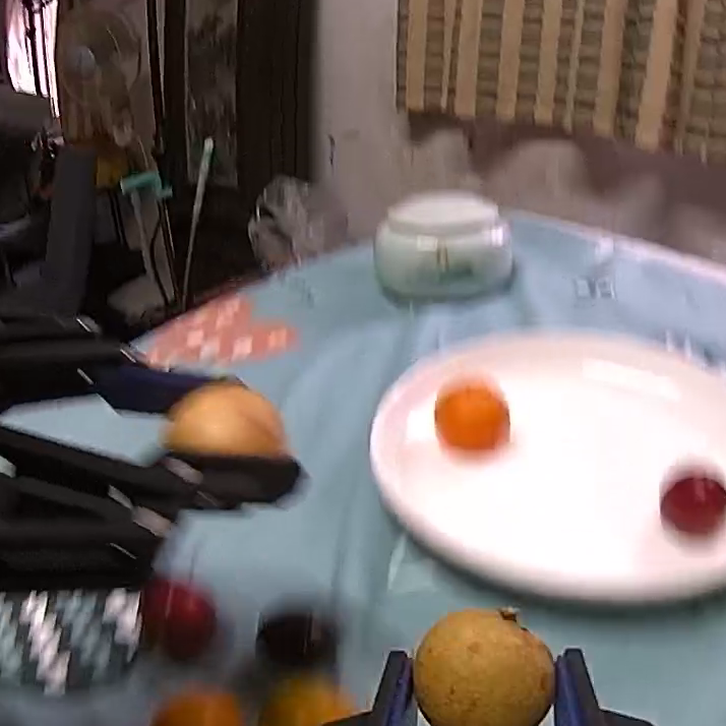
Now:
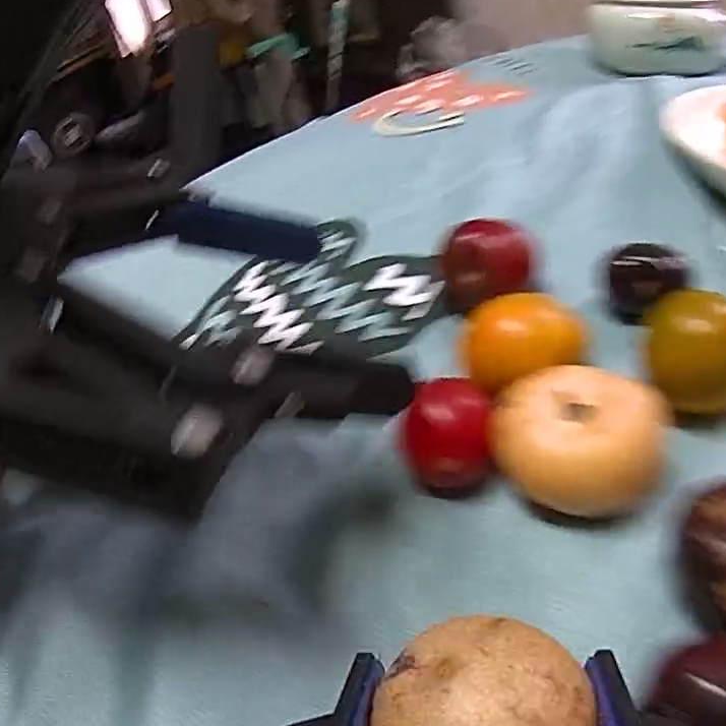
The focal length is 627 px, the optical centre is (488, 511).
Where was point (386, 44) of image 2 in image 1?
[244, 193]
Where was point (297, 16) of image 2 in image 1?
[169, 150]
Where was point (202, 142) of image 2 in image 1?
[73, 265]
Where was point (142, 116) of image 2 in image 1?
[28, 222]
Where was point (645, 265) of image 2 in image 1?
[286, 640]
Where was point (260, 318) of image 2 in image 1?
[29, 628]
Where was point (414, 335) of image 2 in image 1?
[125, 677]
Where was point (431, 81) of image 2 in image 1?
[223, 308]
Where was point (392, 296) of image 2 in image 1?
[117, 628]
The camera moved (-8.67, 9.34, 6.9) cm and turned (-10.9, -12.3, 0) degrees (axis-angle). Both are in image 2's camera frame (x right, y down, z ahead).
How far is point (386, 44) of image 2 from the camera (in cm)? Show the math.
In image 1: (244, 193)
Lens distortion: too large to triangulate
Depth by eye ≈ 129.9 cm
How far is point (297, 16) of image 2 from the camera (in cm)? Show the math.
In image 1: (169, 150)
Lens distortion: too large to triangulate
Depth by eye ≈ 142.1 cm
